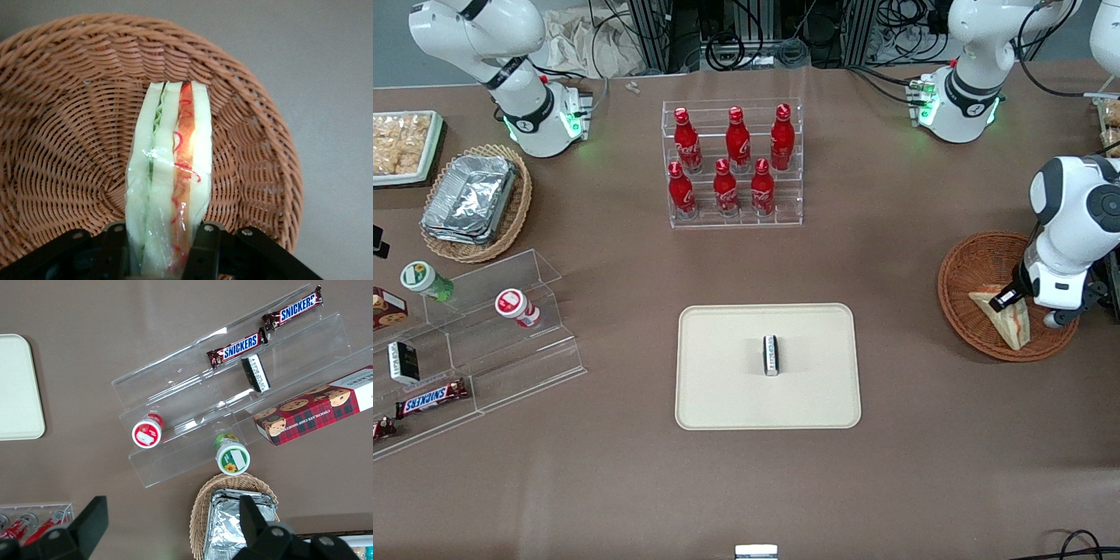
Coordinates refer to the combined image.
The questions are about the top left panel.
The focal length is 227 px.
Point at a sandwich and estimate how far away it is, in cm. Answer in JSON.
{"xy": [172, 175], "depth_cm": 12.7}
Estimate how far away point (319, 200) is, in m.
0.24
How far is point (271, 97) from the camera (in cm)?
22.2
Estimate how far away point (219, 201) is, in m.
0.21
